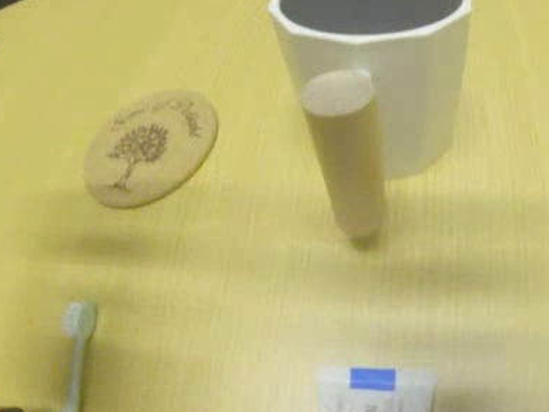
Need the farther of pixel (538, 237) and the toothbrush at (74, 368) from the camera.
The toothbrush at (74, 368)
Tell me: the white cup at (375, 53) or pixel (89, 233), which is nearer the camera?
The white cup at (375, 53)
How far is pixel (318, 12) from me, looking through this camera?
20cm
Depth to pixel (281, 381), please.
19cm
If I'm looking through this camera, how far away is pixel (80, 275)?
25cm
What's the length of the vector from the white cup at (375, 53) to the toothbrush at (74, 368)?
22cm
Length of the straight line joining pixel (89, 233) and pixel (538, 237)?
25cm
